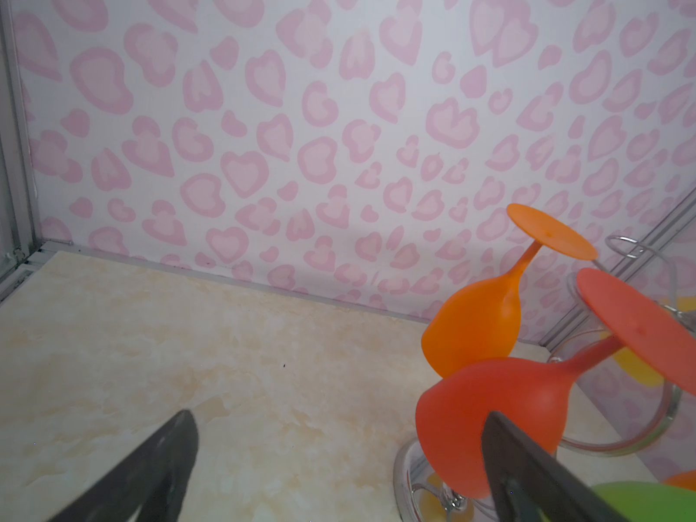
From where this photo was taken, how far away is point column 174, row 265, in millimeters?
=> 524 mm
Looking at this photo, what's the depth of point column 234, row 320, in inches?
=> 18.4 in
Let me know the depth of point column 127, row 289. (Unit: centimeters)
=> 42.9 cm
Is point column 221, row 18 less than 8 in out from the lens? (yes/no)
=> no
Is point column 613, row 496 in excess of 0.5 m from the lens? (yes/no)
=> no
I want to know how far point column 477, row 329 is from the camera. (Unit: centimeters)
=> 27.9 cm
